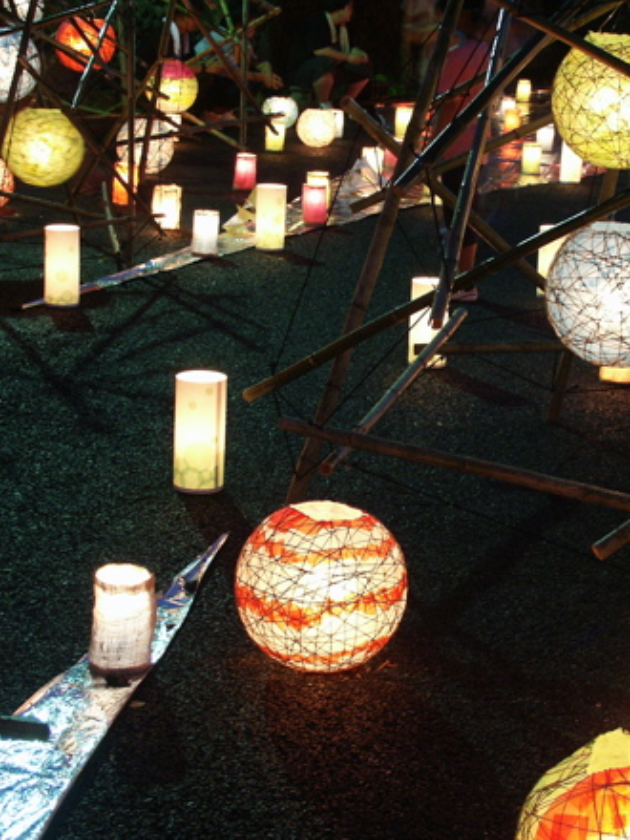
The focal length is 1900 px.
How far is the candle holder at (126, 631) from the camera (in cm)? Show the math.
Opposite edges: (127, 563), (119, 685)
Physical size ~ 23.5 cm
Size in pixels = sqrt((127 - 119)**2 + (685 - 563)**2) = 122 px
Depth = focal length * physical size / size in pixels = 1900 * 23.5 / 122 = 366.0 cm
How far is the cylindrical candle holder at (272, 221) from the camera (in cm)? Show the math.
Opposite edges: (271, 183), (270, 251)
Physical size ~ 31.7 cm
Size in pixels = sqrt((271 - 270)**2 + (251 - 183)**2) = 68 px
Depth = focal length * physical size / size in pixels = 1900 * 31.7 / 68 = 885.7 cm
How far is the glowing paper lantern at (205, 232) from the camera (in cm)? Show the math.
Opposite edges: (207, 209), (204, 256)
Physical size ~ 21.7 cm
Size in pixels = sqrt((207 - 204)**2 + (256 - 209)**2) = 47 px
Depth = focal length * physical size / size in pixels = 1900 * 21.7 / 47 = 877.2 cm
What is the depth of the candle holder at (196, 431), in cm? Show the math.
Opposite edges: (201, 369), (197, 494)
Physical size ~ 32.5 cm
Size in pixels = sqrt((201 - 197)**2 + (494 - 369)**2) = 125 px
Depth = focal length * physical size / size in pixels = 1900 * 32.5 / 125 = 494.0 cm
